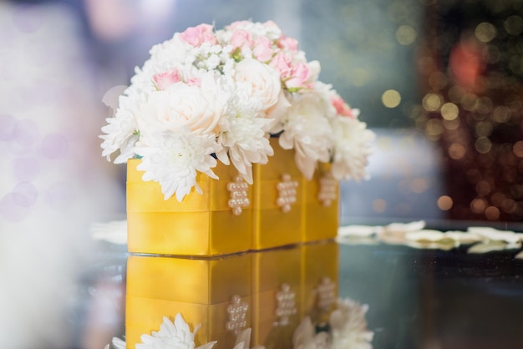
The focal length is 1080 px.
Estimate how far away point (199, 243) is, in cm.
85.0
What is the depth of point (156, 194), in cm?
85.8
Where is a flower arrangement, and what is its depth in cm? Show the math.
Pixel: (231, 108)
Endpoints: (118, 108), (356, 111)
Span in pixels = √((356 - 118)² + (111 - 108)²) = 238 px
Physical span ≈ 19.0 cm
Depth = focal length · physical span / span in pixels = 1080 · 19.0 / 238 = 86.2 cm
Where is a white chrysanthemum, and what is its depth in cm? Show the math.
Pixel: (244, 132)
Endpoints: (241, 83), (247, 182)
Span in pixels = √((247 - 241)² + (182 - 83)²) = 99 px
Physical span ≈ 7.6 cm
Depth = focal length · physical span / span in pixels = 1080 · 7.6 / 99 = 82.9 cm
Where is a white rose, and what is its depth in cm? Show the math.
Pixel: (181, 110)
Endpoints: (139, 116), (224, 104)
Span in pixels = √((224 - 139)² + (116 - 104)²) = 86 px
Physical span ≈ 6.4 cm
Depth = focal length · physical span / span in pixels = 1080 · 6.4 / 86 = 80.4 cm
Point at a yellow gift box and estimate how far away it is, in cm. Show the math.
Pixel: (185, 217)
Endpoints: (127, 212), (251, 222)
Span in pixels = √((251 - 127)² + (222 - 212)²) = 124 px
Physical span ≈ 9.8 cm
Depth = focal length · physical span / span in pixels = 1080 · 9.8 / 124 = 85.4 cm
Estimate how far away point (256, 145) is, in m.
0.825
